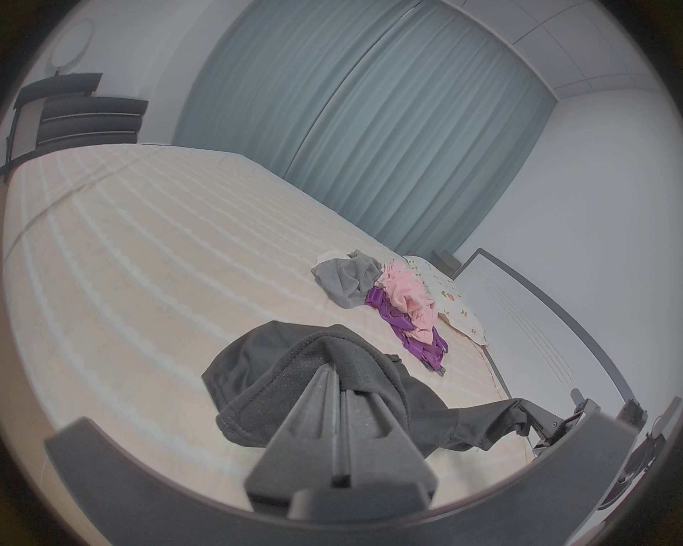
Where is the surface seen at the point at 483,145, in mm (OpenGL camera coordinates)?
(1234, 1099, -1138)

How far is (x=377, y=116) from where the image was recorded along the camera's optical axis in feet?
3.881

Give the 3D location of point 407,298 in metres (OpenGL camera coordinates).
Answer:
(0.181, -0.068, -0.484)

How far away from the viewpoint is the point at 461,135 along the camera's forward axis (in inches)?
44.93

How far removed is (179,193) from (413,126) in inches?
63.49

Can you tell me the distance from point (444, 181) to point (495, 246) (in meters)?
0.677

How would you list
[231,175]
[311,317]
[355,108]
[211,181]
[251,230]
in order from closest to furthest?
1. [311,317]
2. [251,230]
3. [211,181]
4. [231,175]
5. [355,108]

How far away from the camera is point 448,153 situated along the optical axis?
4.039 ft

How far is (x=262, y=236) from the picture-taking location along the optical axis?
482 mm

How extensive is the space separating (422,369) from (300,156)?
65.99 inches

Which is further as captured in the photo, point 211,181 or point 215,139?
point 215,139

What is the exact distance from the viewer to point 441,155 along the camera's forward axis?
1.250m

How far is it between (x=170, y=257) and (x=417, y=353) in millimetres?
590

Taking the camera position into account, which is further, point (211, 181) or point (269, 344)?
point (211, 181)

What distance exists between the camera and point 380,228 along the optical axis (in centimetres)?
160.0

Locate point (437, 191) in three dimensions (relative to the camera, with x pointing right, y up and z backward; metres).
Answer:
(0.825, 0.703, -1.391)

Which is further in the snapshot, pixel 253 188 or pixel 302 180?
pixel 302 180

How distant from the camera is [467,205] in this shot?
4.631ft

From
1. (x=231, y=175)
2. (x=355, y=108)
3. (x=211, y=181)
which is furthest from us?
(x=355, y=108)

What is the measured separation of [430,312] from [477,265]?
101.5cm

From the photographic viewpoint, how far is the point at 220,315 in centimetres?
24.7

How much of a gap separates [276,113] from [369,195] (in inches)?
43.53

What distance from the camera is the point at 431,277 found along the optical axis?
100.0cm
